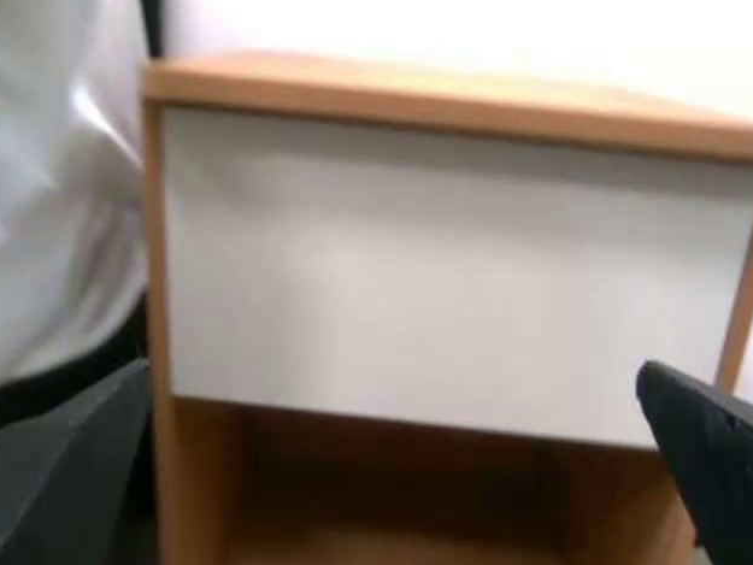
Lengthwise, the drawer near (364, 270) comes in at around 14.1 inches.
